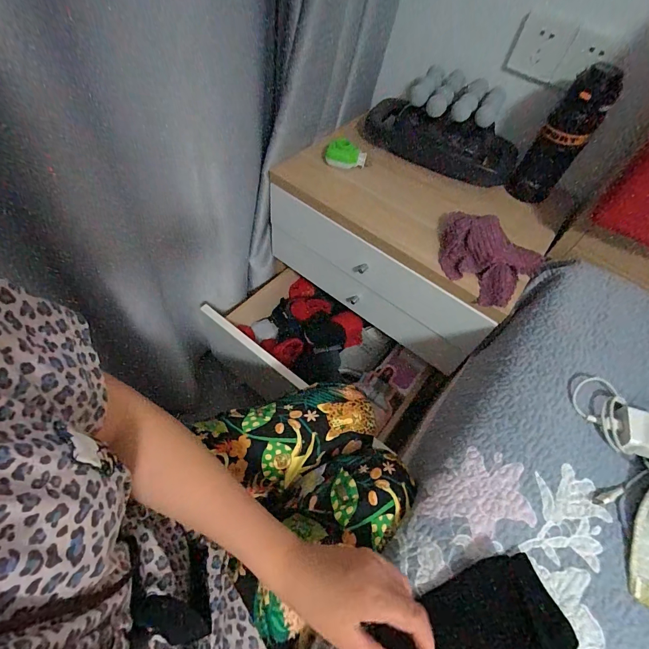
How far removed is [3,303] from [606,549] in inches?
20.96

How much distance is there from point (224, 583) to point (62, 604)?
0.685ft

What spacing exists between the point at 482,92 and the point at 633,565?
0.568 meters

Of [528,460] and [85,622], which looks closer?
[85,622]

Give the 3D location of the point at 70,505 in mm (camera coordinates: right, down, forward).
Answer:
(-135, 96, 192)

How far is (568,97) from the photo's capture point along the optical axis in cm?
46.8

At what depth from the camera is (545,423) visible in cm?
38.9

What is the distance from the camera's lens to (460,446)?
15.65 inches

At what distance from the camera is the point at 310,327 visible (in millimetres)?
762

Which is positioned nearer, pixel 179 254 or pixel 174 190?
pixel 174 190

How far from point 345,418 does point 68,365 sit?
302 millimetres

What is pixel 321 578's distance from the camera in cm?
28.7

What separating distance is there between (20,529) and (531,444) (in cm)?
41.6

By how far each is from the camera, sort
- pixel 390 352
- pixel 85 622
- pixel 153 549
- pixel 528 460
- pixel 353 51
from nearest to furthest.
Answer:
pixel 85 622
pixel 153 549
pixel 528 460
pixel 353 51
pixel 390 352

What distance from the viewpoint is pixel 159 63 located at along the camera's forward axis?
272 mm

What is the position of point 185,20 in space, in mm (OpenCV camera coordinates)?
(-75, -164, 195)

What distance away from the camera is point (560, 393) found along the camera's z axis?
40.6 cm

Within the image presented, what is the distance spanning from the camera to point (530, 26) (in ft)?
1.500

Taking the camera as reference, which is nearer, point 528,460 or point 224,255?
point 528,460

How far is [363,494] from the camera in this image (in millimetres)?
388

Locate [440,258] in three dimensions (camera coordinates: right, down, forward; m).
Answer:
(0.163, -0.092, 0.508)

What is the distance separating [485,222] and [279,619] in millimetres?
519

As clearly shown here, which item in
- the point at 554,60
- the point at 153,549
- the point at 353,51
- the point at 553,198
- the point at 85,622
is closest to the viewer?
the point at 85,622
